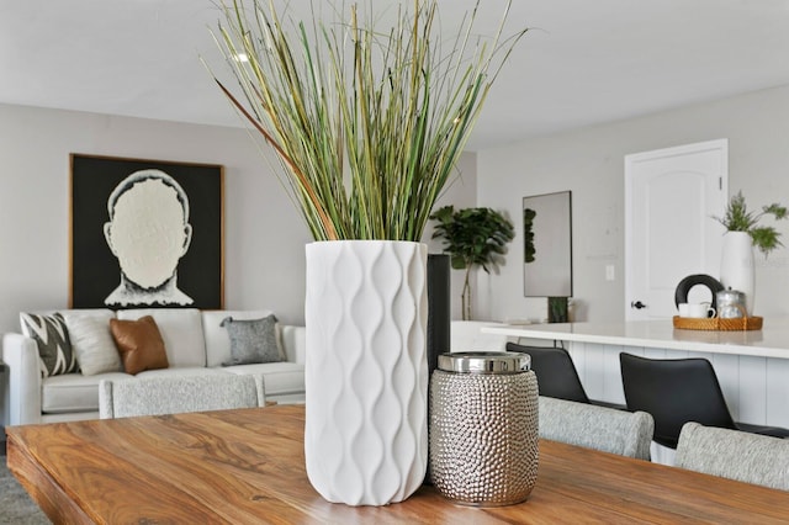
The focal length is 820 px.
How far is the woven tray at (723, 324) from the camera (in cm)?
341.4
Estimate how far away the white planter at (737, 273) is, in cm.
352.9
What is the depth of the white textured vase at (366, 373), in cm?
102.1
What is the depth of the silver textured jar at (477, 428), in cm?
99.1
